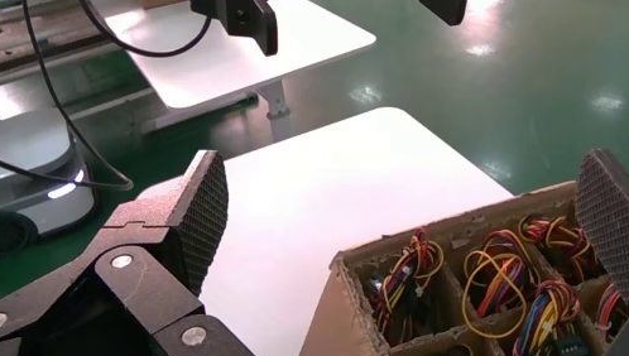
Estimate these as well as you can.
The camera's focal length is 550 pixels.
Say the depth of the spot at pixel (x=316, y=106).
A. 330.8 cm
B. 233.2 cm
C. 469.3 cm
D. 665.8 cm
B
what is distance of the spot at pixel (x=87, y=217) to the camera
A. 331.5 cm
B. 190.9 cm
B
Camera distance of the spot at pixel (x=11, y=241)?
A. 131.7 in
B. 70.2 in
B
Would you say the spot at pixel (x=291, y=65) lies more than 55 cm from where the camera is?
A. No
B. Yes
B
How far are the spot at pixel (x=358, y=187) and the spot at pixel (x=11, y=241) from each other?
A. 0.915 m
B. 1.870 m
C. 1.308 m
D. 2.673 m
C
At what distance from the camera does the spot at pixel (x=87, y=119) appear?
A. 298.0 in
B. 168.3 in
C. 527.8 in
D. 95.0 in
D
